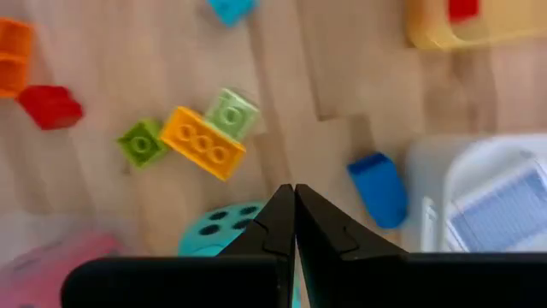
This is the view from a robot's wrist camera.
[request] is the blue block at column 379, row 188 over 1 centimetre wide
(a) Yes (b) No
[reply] a
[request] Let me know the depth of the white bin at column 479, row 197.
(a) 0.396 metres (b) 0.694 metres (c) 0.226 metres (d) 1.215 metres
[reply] c
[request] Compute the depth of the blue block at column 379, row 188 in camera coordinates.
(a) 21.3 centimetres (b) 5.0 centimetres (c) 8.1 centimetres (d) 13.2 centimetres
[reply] a
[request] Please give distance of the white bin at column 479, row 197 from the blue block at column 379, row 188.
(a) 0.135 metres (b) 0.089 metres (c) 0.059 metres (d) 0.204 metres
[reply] b
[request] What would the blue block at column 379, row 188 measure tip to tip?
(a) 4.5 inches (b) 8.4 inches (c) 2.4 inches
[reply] c
